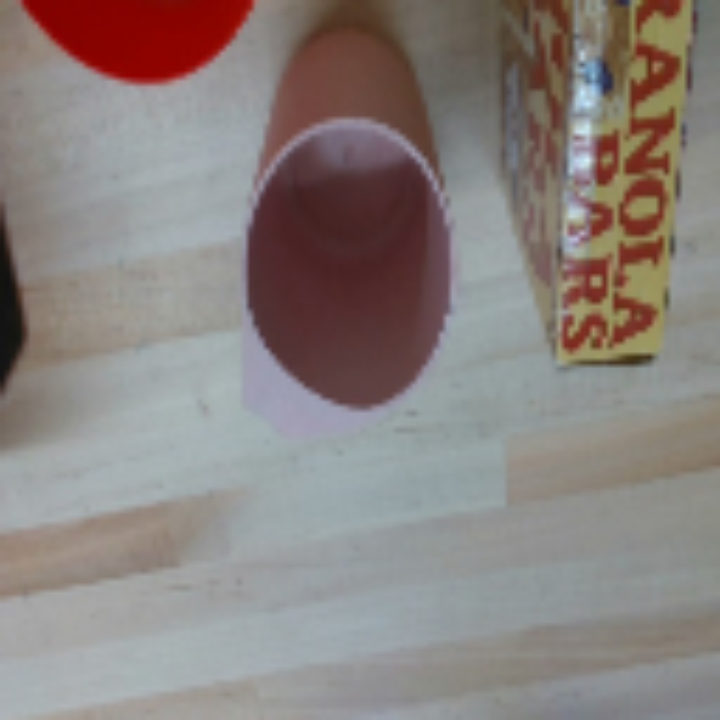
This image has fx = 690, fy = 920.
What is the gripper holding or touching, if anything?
No gripper can be clearly seen holding or touching anything in the photo.
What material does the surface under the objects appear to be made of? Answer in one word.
Wood
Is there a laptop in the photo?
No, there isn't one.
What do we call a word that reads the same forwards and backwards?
It is called a palindrome.
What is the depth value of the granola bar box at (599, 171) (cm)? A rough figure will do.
21
